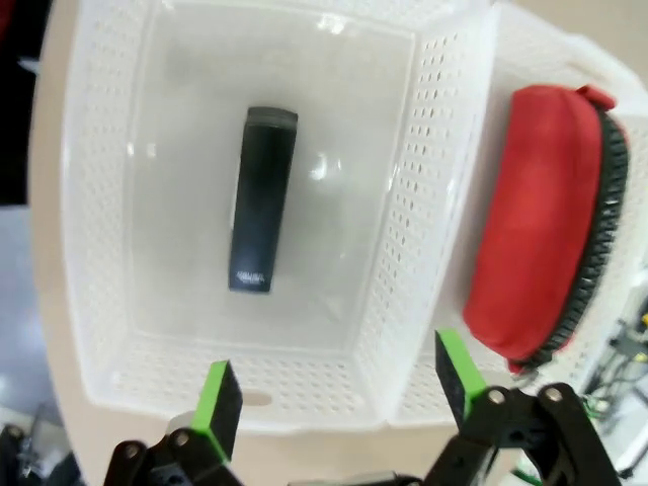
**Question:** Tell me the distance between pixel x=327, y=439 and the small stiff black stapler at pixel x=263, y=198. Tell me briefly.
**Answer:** Approximately 26.3cm.

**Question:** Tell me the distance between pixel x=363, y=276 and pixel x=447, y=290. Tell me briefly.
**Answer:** Approximately 7.5cm.

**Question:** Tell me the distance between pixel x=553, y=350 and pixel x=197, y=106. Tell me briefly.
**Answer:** Approximately 30.0cm.

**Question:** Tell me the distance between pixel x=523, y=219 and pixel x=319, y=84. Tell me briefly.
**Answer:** Approximately 16.6cm.

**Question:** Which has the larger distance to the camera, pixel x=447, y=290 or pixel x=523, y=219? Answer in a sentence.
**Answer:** Pixel x=447, y=290 is deeper.

